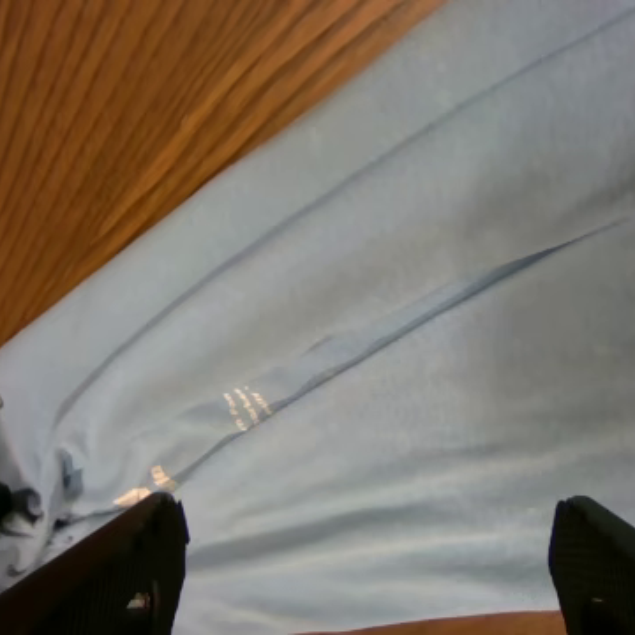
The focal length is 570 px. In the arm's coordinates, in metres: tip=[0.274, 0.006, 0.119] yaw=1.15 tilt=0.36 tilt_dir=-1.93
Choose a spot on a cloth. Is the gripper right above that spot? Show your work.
Cloth: at (551, 283)
Where the gripper would land: (496, 269)
Offset right in the image ≈ 0.019 m
Offset up in the image ≈ -0.003 m
Image right, in the arm's axes = (cos(yaw), sin(yaw)) = (cos(1.15), sin(1.15)) = (0.408, 0.913)
Image up, in the arm's axes = (-sin(yaw), cos(yaw)) = (-0.913, 0.408)
Move = offset right · image right + offset up · image up = 0.019 · (0.408, 0.913) + (-0.003) · (-0.913, 0.408) = (0.010, 0.016) m
Target = tip + move = (0.274, 0.006) + (0.010, 0.016) = (0.284, 0.022) m
Length of the move = √(0.010² + 0.016²) = 0.019 m
Lined up (within 0.02 m)? 0.019 < 0.02, so yes
